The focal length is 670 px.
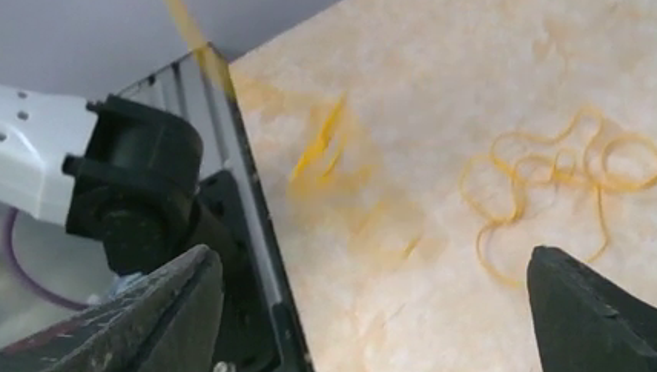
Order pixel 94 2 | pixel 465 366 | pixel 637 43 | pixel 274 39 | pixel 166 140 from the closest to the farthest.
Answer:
pixel 465 366, pixel 166 140, pixel 637 43, pixel 94 2, pixel 274 39

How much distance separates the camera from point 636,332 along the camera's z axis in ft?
0.299

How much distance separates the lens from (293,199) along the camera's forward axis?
530 mm

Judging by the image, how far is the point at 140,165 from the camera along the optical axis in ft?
1.320

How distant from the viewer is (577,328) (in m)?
0.111

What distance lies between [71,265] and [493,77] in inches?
15.23

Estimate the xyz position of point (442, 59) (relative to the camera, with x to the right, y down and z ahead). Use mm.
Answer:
(97, -107, 553)

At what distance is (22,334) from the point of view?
55.9 centimetres

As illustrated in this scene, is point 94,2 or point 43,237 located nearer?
point 43,237

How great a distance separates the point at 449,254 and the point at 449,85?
0.161 metres

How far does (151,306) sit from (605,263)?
33.0 cm

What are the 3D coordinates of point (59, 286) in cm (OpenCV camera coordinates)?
(-22.2, 8.3, 57.6)

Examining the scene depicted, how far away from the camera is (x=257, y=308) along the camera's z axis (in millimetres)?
466

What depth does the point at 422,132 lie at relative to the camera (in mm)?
511

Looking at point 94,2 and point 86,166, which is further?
point 94,2

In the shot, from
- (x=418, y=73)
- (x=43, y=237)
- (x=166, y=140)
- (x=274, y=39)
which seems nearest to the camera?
(x=166, y=140)

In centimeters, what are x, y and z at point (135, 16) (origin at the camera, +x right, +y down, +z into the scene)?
(-19.3, -17.2, 68.9)

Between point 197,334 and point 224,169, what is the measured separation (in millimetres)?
449

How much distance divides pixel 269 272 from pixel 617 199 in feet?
0.812

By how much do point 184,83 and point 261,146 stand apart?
0.164m

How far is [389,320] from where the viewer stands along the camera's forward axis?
1.385 feet

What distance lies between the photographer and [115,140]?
1.354 feet
